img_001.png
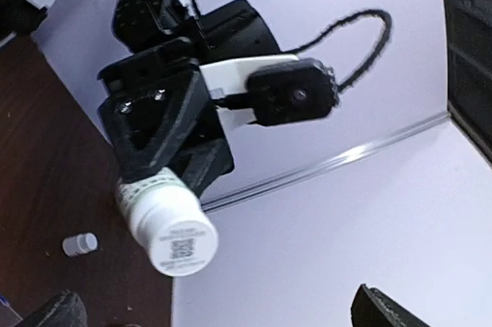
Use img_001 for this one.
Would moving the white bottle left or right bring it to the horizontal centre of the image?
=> Right.
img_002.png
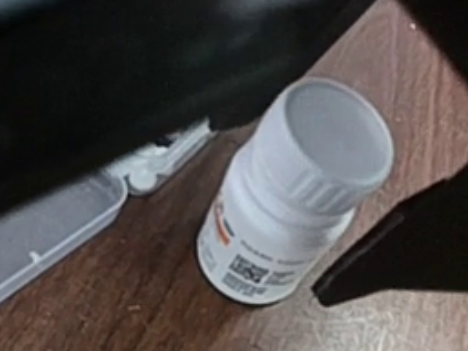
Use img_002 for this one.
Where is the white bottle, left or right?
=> Right.
